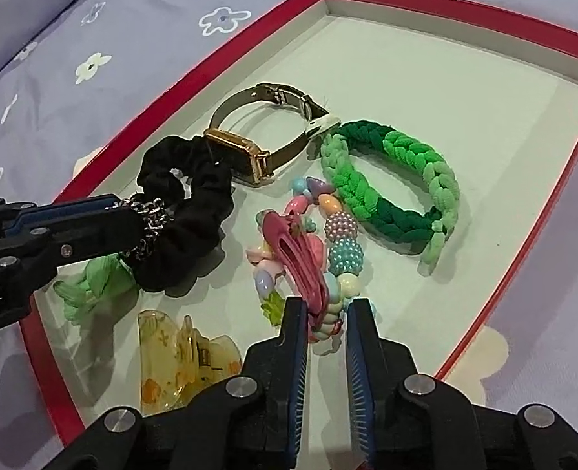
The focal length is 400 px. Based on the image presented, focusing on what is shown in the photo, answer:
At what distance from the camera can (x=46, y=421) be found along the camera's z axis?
0.487ft

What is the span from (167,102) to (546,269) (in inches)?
8.67

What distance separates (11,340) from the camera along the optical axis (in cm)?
19.0

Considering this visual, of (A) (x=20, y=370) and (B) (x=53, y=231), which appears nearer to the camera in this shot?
(B) (x=53, y=231)

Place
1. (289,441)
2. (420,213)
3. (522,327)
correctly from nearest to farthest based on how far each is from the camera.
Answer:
(289,441) → (522,327) → (420,213)

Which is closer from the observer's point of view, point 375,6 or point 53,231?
point 53,231

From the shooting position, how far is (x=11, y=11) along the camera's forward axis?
0.389 m

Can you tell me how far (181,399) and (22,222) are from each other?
9.8 centimetres

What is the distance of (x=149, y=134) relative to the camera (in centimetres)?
22.9

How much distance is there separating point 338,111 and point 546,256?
0.127m

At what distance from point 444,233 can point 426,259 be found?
0.012 metres

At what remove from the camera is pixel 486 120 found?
0.165 m

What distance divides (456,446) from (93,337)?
0.173 m

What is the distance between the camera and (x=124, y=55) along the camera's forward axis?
307 millimetres

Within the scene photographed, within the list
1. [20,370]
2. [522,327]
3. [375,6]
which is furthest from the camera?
[375,6]

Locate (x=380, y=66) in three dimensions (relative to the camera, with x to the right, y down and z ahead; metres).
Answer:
(0.051, -0.096, 0.209)

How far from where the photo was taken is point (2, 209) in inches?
6.02

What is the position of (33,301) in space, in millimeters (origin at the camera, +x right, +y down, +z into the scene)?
(-147, 40, 192)

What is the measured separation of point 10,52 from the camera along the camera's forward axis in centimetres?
41.9

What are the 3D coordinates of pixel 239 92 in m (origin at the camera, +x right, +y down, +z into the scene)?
(-0.029, -0.081, 0.218)

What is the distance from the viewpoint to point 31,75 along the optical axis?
37.3 centimetres

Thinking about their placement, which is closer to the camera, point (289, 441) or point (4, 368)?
point (289, 441)
